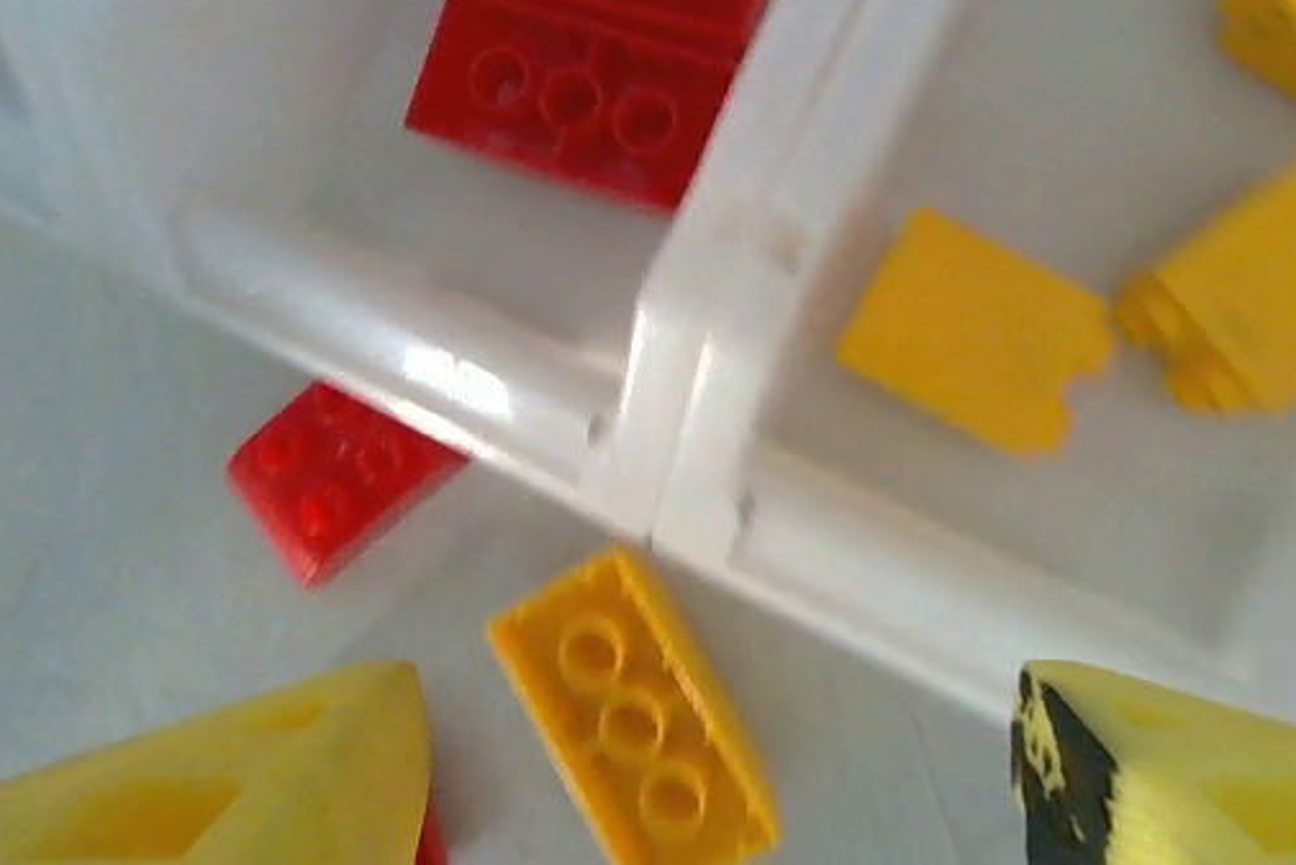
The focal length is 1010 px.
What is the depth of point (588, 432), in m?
0.177
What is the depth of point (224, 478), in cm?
23.6
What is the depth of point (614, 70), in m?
0.203
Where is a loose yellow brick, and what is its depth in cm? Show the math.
Position in the image: (637, 730)
Endpoints: (561, 772), (717, 682)
Size in pixels = sqrt((717 - 561)^2 + (772 - 682)^2) = 180 px
Actual size: about 3.5 cm
Depth = focal length * actual size / size in pixels = 1010 * 3.5 / 180 = 19.6 cm
